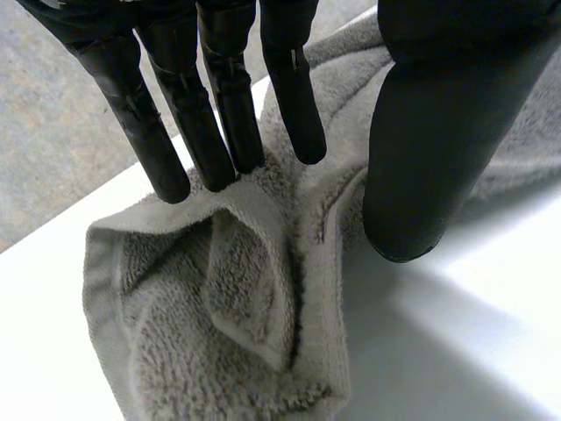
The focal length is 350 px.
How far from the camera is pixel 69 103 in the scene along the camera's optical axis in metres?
0.56

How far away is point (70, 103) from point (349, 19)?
57.8cm

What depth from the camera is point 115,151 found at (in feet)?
2.00

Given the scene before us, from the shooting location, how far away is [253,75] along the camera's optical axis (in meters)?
0.68

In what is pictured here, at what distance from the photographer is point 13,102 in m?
0.53

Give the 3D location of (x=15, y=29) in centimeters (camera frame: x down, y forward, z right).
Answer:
(-27.2, 50.5, -39.3)

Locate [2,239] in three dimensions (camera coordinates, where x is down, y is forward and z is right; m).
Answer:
(0.044, 0.570, -0.466)

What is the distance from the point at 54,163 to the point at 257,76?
400mm

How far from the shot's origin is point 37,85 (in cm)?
53.5

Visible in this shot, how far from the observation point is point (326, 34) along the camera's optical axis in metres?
0.73

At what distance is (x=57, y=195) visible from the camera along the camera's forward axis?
1.931 ft

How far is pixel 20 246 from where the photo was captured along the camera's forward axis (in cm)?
54.9

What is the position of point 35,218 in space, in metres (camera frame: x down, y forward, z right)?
(0.009, 0.583, -0.420)

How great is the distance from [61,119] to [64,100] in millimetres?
32

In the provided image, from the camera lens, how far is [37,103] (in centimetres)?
54.1

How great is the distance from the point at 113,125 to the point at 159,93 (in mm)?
98
